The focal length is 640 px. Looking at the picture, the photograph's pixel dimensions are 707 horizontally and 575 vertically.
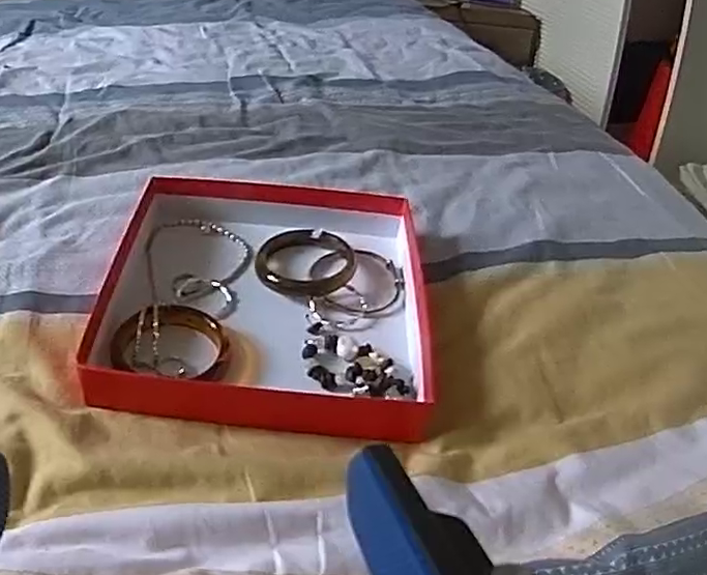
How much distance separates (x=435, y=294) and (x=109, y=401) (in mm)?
241

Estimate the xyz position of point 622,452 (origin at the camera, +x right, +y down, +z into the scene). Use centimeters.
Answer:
(17.4, 9.9, 36.6)

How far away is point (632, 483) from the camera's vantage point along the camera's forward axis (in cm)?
34.5

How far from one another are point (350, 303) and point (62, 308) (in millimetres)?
203

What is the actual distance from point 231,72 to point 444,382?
593 millimetres

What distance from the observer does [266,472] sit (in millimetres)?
324

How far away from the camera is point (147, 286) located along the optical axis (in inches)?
17.20

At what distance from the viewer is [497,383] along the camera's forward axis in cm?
40.2

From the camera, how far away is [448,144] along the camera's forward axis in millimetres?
691

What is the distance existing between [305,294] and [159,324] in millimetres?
104

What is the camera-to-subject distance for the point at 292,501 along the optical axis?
0.30 meters

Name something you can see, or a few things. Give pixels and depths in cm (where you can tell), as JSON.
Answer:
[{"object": "dark bead bracelet", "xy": [360, 372]}, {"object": "nightstand", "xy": [484, 9], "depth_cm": 183.0}, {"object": "amber bangle", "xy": [171, 343]}, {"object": "chain necklace", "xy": [205, 253]}, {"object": "red tray", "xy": [252, 398], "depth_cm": 34.1}, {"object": "brown bangle", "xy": [298, 260]}]

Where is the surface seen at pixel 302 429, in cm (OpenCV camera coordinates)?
(-2.7, 8.0, 35.5)

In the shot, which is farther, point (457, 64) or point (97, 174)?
point (457, 64)

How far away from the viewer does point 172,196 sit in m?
0.49

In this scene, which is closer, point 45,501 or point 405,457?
point 45,501

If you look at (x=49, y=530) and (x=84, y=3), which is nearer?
(x=49, y=530)

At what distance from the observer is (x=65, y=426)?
1.063 ft
